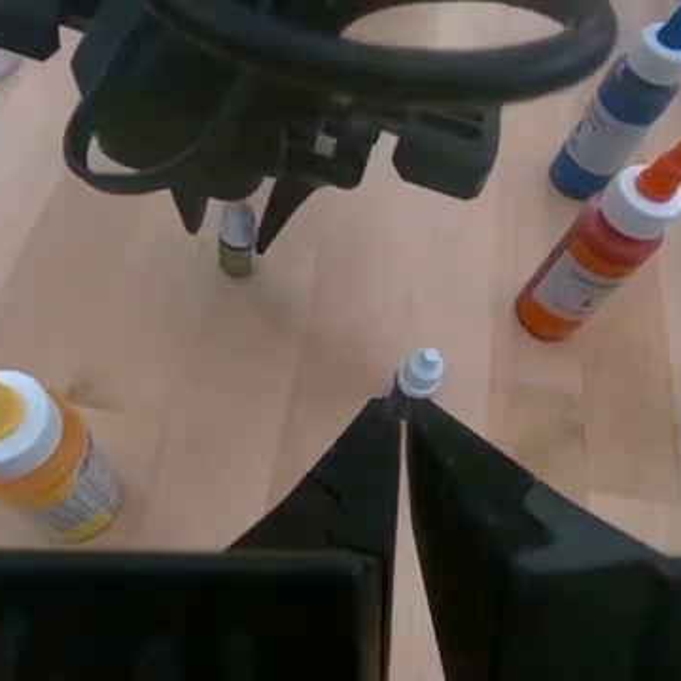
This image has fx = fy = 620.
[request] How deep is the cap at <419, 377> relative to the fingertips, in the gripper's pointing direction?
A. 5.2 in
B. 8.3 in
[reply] A. 5.2 in
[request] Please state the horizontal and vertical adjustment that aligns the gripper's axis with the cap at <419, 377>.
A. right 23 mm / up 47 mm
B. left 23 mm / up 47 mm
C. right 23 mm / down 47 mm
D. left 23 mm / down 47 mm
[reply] C. right 23 mm / down 47 mm
